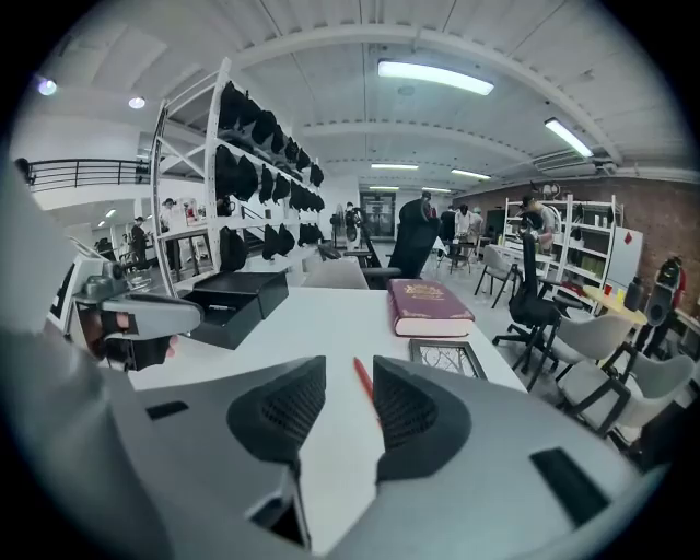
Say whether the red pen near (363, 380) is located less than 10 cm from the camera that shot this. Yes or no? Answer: No
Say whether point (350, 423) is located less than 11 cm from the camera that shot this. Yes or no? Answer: No
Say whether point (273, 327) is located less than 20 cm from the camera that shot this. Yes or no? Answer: No
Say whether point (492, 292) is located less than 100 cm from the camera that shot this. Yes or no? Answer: No
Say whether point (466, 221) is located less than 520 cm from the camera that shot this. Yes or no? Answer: Yes
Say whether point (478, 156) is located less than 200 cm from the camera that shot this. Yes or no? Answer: No
